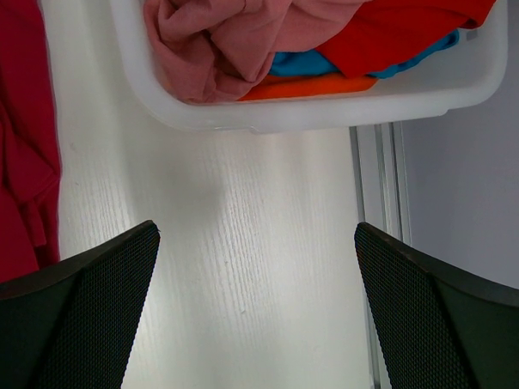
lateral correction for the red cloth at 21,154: left
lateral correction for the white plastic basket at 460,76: right
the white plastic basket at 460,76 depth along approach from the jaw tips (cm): 14.5
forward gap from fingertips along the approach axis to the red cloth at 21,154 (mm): 77
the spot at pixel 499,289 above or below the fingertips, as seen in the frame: below
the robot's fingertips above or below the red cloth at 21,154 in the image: below
